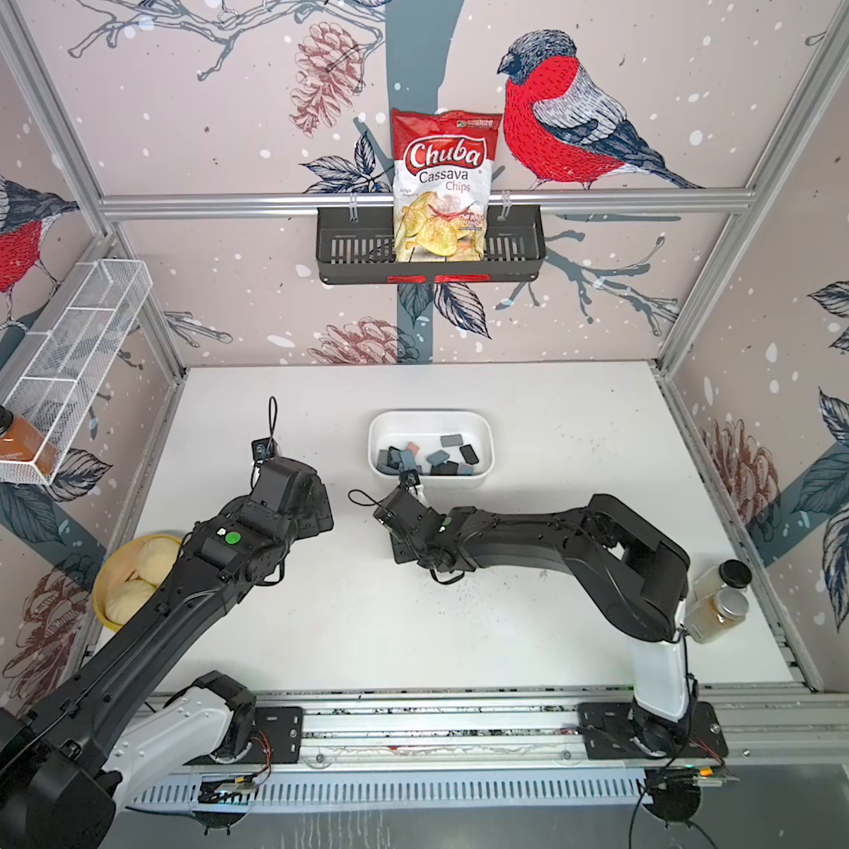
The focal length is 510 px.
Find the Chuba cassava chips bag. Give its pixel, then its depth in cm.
(441, 204), 86.7 cm
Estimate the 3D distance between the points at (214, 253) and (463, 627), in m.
0.862
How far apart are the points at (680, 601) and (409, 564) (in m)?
0.424
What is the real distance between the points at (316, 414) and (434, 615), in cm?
50.2
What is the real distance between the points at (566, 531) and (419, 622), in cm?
41.0
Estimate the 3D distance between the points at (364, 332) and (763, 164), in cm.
82.3
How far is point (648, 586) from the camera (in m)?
0.502
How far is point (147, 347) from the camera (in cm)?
117.6
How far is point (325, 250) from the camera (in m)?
0.954
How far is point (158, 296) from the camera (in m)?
1.135
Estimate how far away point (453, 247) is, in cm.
88.3
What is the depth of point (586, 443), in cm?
108.3
